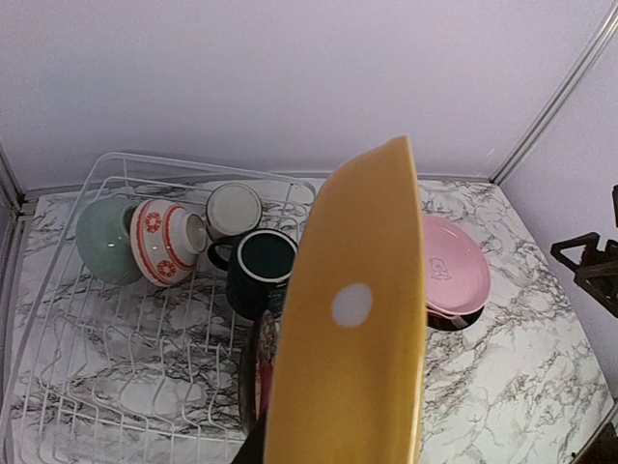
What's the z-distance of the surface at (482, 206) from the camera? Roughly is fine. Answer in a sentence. It's 75 cm away.
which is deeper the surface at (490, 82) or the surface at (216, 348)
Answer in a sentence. The surface at (490, 82) is farther.
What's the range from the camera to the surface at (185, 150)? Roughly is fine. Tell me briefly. 51 cm.
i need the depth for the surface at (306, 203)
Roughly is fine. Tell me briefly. Somewhere near 58 cm.
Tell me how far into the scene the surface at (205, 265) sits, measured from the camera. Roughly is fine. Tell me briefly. 45 cm from the camera.
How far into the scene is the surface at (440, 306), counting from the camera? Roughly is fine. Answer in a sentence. The depth is 48 cm.
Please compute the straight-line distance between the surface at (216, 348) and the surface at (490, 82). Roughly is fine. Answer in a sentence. My estimate is 71 cm.
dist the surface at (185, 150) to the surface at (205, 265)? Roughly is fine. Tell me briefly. 21 cm or so.
